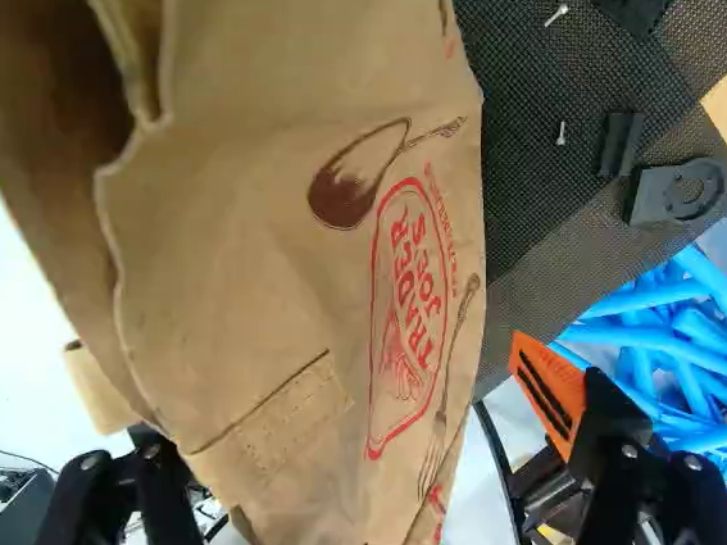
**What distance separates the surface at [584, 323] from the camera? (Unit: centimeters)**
95.4

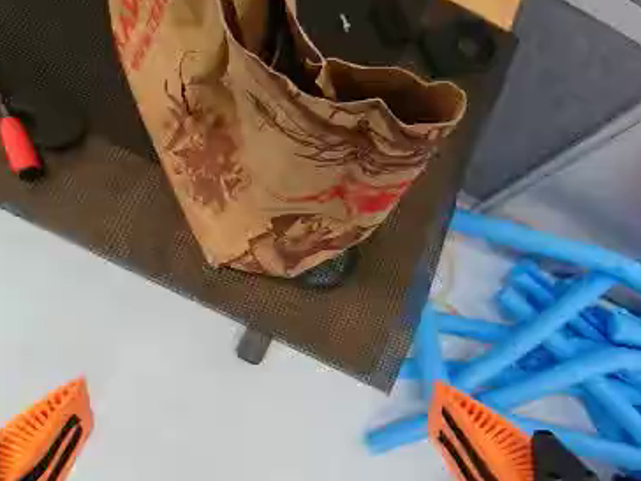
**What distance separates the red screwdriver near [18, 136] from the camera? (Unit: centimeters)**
41.2

